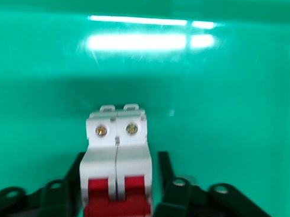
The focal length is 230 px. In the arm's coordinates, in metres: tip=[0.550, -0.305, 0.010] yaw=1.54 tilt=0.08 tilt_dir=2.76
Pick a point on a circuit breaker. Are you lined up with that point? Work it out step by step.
Circuit breaker: pixel (117, 165)
Going straight down, the gripper lands at: (123, 162)
Offset right in the image ≈ -0.001 m
Offset up in the image ≈ 0.019 m
Image right, in the arm's axes = (cos(yaw), sin(yaw)) = (cos(1.54), sin(1.54)) = (0.031, 1.000)
Image up, in the arm's axes = (-sin(yaw), cos(yaw)) = (-1.000, 0.031)
Move = offset right × image right + offset up × image up = -0.001 × (0.031, 1.000) + 0.019 × (-1.000, 0.031) = (-0.019, 0.000) m
Goal = tip + move = (0.550, -0.305) + (-0.019, 0.000) = (0.531, -0.305) m
Distance to move = √((-0.019)² + 0.000²) = 0.019 m
Lined up (within 0.02 m)? 0.019 < 0.02, so yes
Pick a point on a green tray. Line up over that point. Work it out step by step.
Green tray: pixel (137, 1)
Going straight down, the gripper lands at: (123, 162)
Offset right in the image ≈ 0.011 m
Offset up in the image ≈ 0.114 m
Image right, in the arm's axes = (cos(yaw), sin(yaw)) = (cos(1.54), sin(1.54)) = (0.031, 1.000)
Image up, in the arm's axes = (-sin(yaw), cos(yaw)) = (-1.000, 0.031)
Move = offset right × image right + offset up × image up = 0.011 × (0.031, 1.000) + 0.114 × (-1.000, 0.031) = (-0.114, 0.015) m
Goal = tip + move = (0.550, -0.305) + (-0.114, 0.015) = (0.436, -0.290) m
Distance to move = √((-0.114)² + 0.015²) = 0.115 m
Lined up already (within 0.02 m)? 0.115 ≥ 0.02, so no
